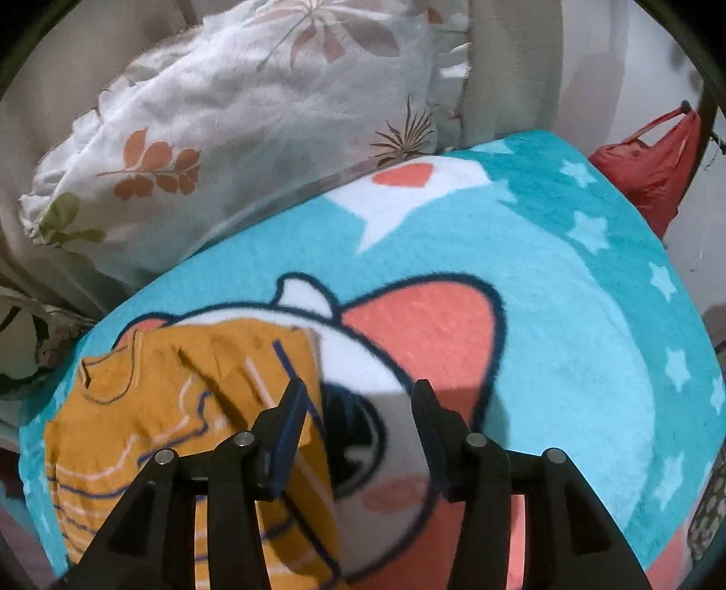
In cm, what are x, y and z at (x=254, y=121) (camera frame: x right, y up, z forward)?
(-8.0, 14.4, 16.6)

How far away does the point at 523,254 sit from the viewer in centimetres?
19.2

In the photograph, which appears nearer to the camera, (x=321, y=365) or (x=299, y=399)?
(x=299, y=399)

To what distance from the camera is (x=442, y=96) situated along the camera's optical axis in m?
0.210

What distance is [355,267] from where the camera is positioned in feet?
0.704

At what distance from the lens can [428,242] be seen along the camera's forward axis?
0.693 ft

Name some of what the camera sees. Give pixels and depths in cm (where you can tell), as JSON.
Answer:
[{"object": "blanket", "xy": [590, 295], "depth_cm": 16.5}, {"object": "red bag", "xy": [649, 168]}, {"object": "white pillow", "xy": [227, 114], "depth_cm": 15.2}, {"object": "shirt", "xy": [159, 409], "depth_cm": 16.3}]

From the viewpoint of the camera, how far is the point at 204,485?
61 mm

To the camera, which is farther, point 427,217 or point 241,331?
point 427,217

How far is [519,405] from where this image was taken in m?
0.145

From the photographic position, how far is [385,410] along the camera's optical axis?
6.38 inches

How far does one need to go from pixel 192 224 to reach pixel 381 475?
262 millimetres

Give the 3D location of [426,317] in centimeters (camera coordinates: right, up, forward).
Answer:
(4.5, -0.5, 18.5)

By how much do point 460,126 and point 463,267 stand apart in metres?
0.191

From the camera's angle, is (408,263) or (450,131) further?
(450,131)

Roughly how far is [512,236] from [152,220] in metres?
0.319

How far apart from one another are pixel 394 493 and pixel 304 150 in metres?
0.263

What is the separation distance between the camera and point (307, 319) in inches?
7.95
